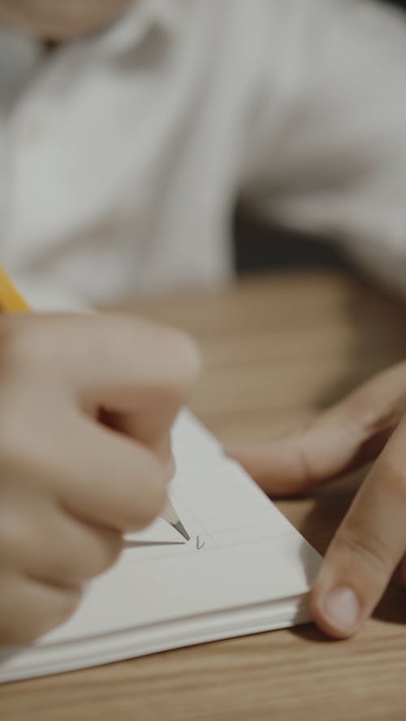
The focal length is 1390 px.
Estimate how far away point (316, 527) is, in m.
0.421
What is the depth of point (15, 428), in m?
0.319
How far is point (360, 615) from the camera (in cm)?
36.9
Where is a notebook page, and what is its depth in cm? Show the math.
Location: (199, 564)
Edges: (38, 642), (274, 506)
Size in the image = √((274 - 38)² + (642 - 506)²) = 272 px
True size ≈ 7.5 cm
Depth = focal length · true size / size in the image = 1390 · 7.5 / 272 = 38.3 cm
